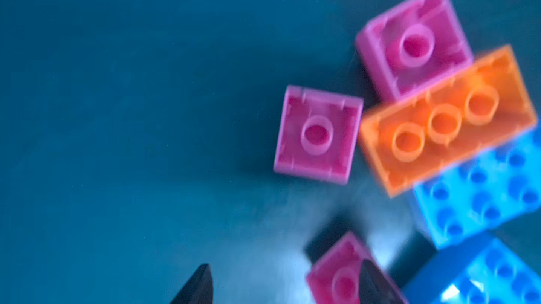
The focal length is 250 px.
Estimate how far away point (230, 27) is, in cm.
12.5
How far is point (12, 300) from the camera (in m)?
0.148
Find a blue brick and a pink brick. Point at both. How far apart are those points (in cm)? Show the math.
Blue brick: pixel (525, 173), depth ≈ 10.8 cm
Pink brick: pixel (319, 120), depth ≈ 10.9 cm
Difference in the image plane ≈ 9.0 cm
Depth difference = 10.9 − 10.8 = 0.1 cm
Total distance = √(difference in the image plane² + depth difference²) = √(9.0² + 0.1²) = 9.0 cm
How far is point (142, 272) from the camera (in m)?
0.141
